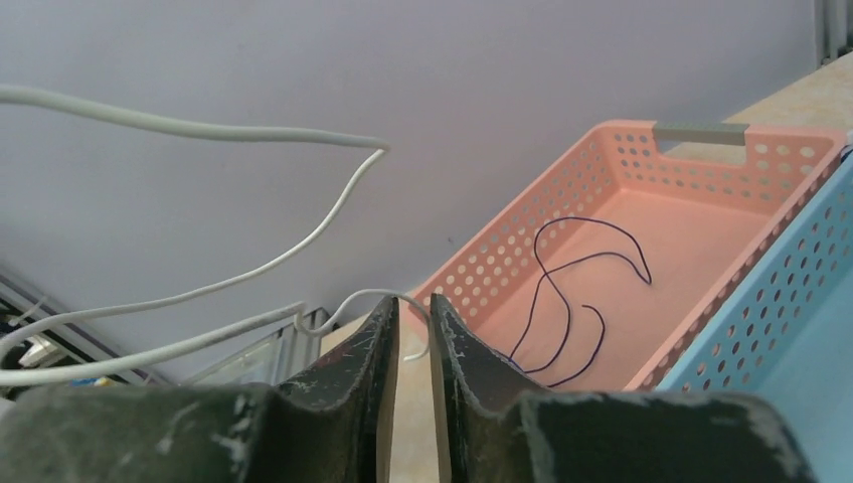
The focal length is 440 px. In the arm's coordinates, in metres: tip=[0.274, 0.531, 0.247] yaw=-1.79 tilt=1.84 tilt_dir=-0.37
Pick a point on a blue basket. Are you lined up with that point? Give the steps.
Blue basket: at (772, 349)
Spot straight below the gripper: below the image
Error right in the image: about 0.151 m
Error up in the image: about 0.079 m
Image right, in the arm's axes = (cos(yaw), sin(yaw)) = (cos(-1.79), sin(-1.79)) = (-0.217, -0.976)
Image up, in the arm's axes = (-sin(yaw), cos(yaw)) = (0.976, -0.217)
Move = error right * image right + error up * image up = 0.151 * (-0.217, -0.976) + 0.079 * (0.976, -0.217) = (0.044, -0.165) m
Goal = tip + move = (0.274, 0.531) + (0.044, -0.165) = (0.318, 0.366) m
Distance to move = sqrt(0.044^2 + (-0.165)^2) = 0.171 m
Lined up (within 0.02 m)? 0.171 >= 0.02, so no
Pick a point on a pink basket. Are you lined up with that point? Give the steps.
Pink basket: at (706, 211)
Spot straight below the gripper: below the image
Error right in the image: about 0.195 m
Error up in the image: about 0.238 m
Image right, in the arm's axes = (cos(yaw), sin(yaw)) = (cos(-1.79), sin(-1.79)) = (-0.217, -0.976)
Image up, in the arm's axes = (-sin(yaw), cos(yaw)) = (0.976, -0.217)
Move = error right * image right + error up * image up = 0.195 * (-0.217, -0.976) + 0.238 * (0.976, -0.217) = (0.190, -0.242) m
Goal = tip + move = (0.274, 0.531) + (0.190, -0.242) = (0.464, 0.289) m
Distance to move = sqrt(0.190^2 + (-0.242)^2) = 0.308 m
Lined up (within 0.02 m)? 0.308 >= 0.02, so no
